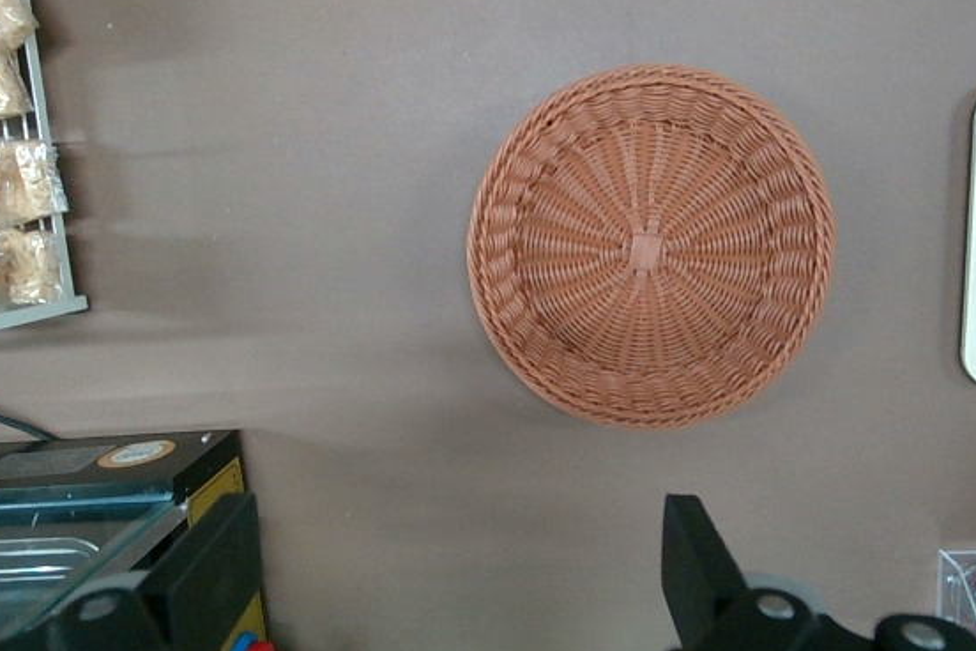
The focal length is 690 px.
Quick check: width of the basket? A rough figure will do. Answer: 29 cm
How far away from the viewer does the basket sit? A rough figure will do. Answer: 58 cm
